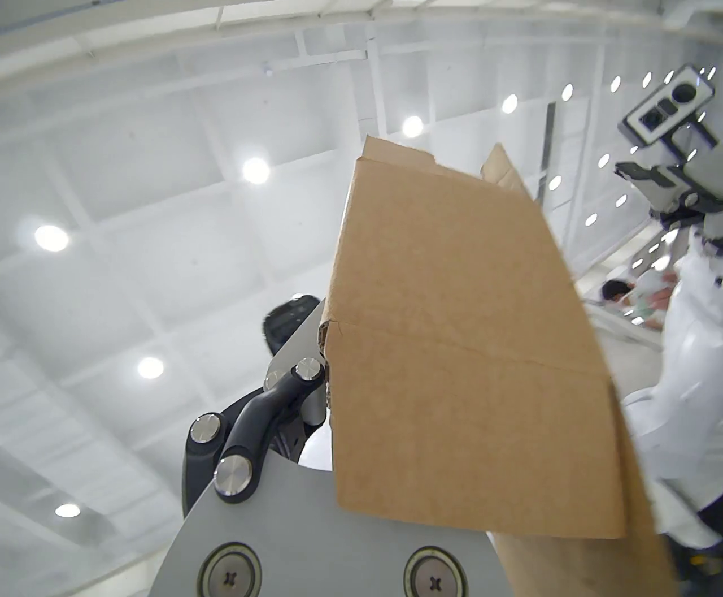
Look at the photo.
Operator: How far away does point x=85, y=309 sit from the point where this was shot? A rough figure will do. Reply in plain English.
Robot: Roughly 2.5 metres from the viewpoint.
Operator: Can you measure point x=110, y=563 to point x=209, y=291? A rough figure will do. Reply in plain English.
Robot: That's roughly 5.3 metres.
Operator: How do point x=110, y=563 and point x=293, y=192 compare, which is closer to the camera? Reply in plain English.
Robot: Closer: point x=293, y=192
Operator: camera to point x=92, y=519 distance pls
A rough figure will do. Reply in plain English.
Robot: Looks like 3.7 metres.
